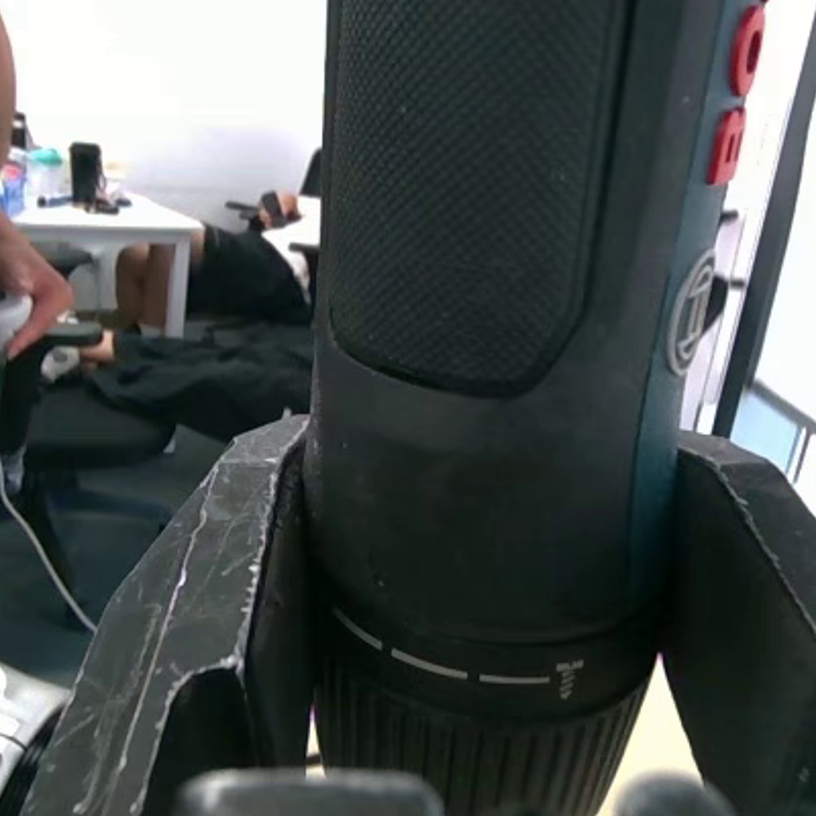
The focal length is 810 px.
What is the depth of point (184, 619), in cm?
6.0
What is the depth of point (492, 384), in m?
0.064
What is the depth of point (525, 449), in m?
0.066
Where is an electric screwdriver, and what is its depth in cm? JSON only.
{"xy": [549, 29], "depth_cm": 5.6}
